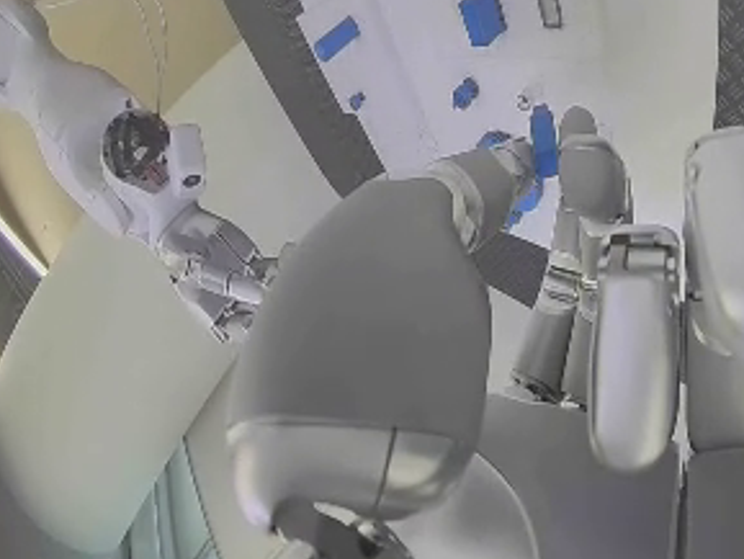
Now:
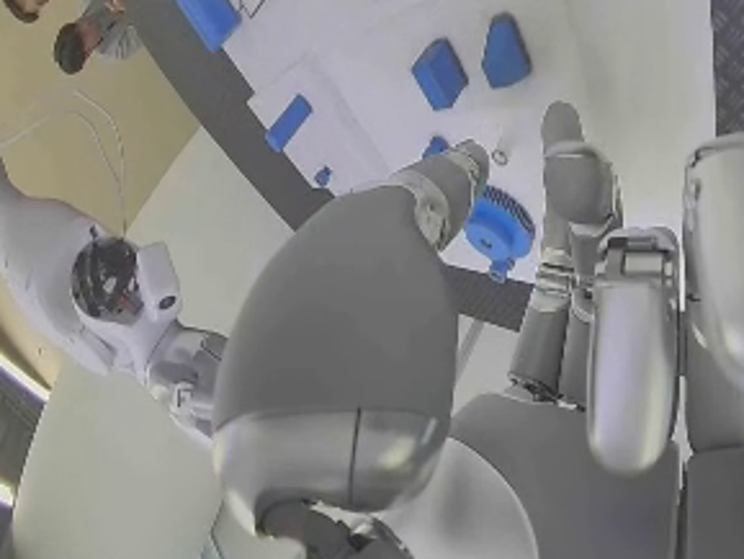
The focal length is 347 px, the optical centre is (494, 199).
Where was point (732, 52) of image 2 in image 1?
[735, 46]
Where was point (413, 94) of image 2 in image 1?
[455, 29]
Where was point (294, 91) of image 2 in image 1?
[345, 12]
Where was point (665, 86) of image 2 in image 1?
[675, 63]
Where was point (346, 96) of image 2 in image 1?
[393, 25]
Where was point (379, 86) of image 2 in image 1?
[426, 20]
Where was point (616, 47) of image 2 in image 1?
[637, 20]
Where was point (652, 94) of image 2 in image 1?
[663, 69]
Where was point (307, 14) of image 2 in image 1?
out of view
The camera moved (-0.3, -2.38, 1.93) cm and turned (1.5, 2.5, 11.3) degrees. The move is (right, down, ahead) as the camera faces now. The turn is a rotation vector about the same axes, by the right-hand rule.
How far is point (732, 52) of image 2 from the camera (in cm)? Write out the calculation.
Same point in image 1: (735, 46)
Lens distortion: too large to triangulate
Depth ≈ 10.9 cm
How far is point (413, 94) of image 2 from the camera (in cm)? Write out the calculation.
Same point in image 1: (455, 29)
Lens distortion: too large to triangulate
Depth ≈ 18.8 cm
